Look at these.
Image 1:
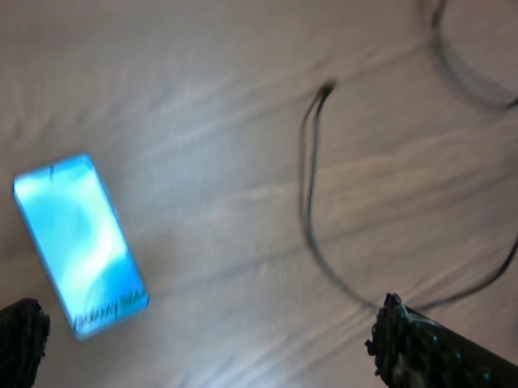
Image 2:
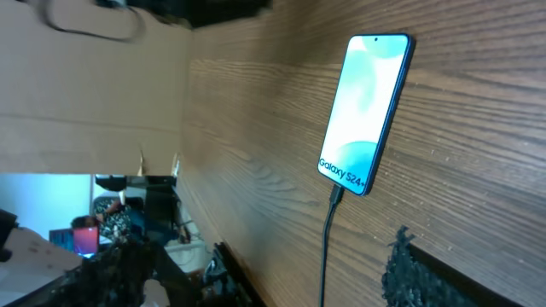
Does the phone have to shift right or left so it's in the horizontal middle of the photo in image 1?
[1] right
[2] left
1
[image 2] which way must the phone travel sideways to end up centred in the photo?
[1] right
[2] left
2
